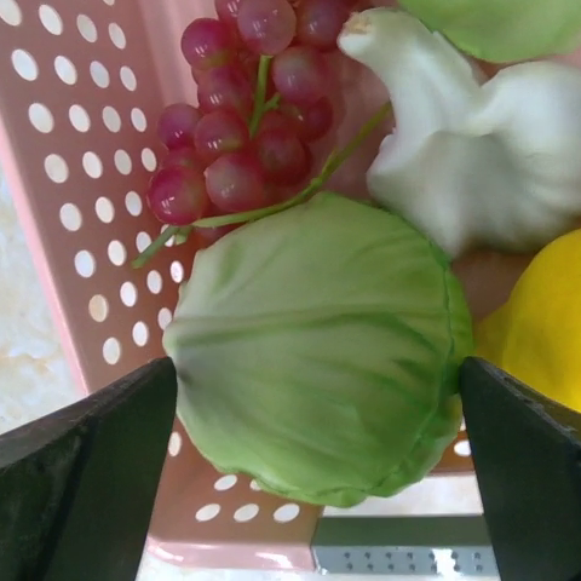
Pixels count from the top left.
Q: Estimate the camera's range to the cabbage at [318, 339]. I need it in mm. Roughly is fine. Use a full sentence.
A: The cabbage at [318, 339] lies at roughly 137 millimetres from the camera.
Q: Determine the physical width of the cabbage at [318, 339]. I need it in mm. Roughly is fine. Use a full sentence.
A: The real width of the cabbage at [318, 339] is roughly 83 millimetres.
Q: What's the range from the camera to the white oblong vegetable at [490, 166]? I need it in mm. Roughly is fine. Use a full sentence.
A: In this image, the depth of the white oblong vegetable at [490, 166] is roughly 161 millimetres.
